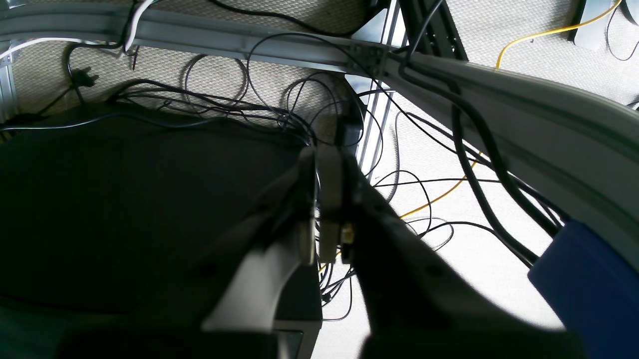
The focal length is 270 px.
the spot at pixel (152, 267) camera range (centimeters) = 26.8
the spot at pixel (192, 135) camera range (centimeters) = 53.2
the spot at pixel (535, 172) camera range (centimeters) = 18.0
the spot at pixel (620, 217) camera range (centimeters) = 13.0
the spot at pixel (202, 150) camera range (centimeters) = 49.3
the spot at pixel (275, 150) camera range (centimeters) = 57.6
